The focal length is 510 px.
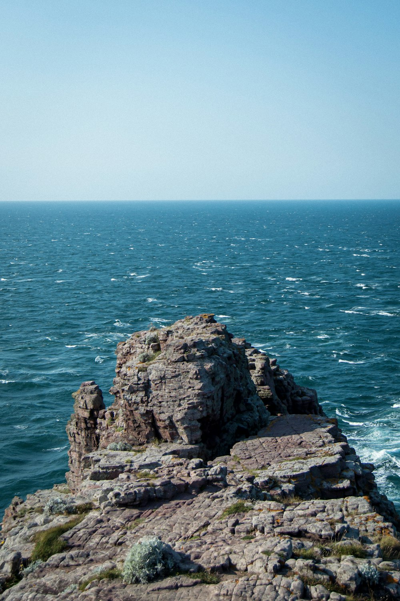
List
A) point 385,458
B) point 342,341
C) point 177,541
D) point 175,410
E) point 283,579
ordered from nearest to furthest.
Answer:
point 283,579 < point 177,541 < point 175,410 < point 385,458 < point 342,341

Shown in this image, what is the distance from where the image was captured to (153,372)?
28.5 m

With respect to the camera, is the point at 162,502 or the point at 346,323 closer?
the point at 162,502

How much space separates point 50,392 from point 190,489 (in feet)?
128

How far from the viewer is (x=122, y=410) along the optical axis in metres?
29.7

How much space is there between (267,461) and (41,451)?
2912cm

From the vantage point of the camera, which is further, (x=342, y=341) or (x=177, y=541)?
(x=342, y=341)

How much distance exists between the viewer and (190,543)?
1848 centimetres

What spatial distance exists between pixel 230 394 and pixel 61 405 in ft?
101

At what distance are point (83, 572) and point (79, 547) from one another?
1729 millimetres

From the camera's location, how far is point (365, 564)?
53.7 ft

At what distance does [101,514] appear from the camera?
824 inches

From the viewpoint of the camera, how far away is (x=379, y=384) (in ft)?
190

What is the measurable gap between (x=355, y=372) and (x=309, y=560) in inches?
1845

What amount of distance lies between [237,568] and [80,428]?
20227mm

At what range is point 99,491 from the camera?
73.8 feet

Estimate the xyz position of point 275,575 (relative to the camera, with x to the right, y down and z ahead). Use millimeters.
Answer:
(2359, 8656, 16188)

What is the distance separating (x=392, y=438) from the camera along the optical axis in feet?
152

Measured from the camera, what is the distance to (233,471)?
2480cm

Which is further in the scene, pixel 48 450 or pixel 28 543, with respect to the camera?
pixel 48 450

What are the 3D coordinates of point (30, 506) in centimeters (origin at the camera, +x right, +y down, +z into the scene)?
(-914, 1114, 2778)

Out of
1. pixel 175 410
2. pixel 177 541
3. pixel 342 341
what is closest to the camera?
pixel 177 541

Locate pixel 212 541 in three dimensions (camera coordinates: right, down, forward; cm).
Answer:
(45, 866, 1852)
